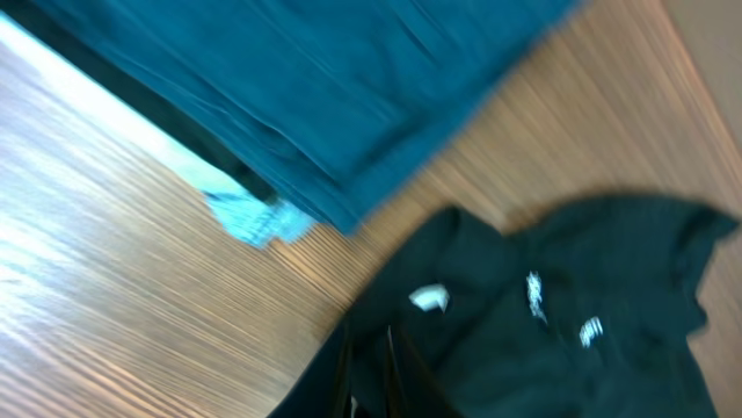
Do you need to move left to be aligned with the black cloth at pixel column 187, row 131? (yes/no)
Yes
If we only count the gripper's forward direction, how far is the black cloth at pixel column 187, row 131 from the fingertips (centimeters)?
13.2
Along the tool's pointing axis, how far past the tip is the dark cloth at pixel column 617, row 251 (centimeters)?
23.5
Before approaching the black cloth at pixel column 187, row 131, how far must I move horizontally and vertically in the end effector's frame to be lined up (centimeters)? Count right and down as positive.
-10.0, -2.0
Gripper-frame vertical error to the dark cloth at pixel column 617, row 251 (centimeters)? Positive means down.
12.2
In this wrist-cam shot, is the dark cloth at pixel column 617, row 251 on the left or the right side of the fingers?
right
